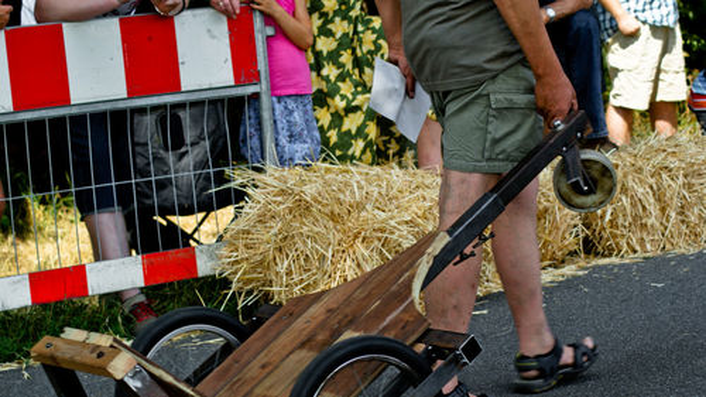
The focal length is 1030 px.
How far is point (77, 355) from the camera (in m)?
2.441
